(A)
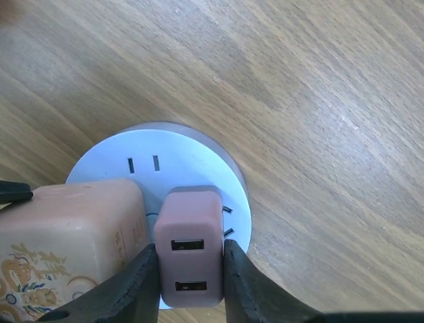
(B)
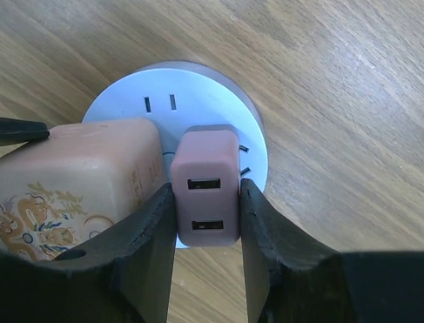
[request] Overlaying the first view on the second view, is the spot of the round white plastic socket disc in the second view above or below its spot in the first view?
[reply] Above
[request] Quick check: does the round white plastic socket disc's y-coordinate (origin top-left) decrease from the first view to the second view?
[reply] Yes
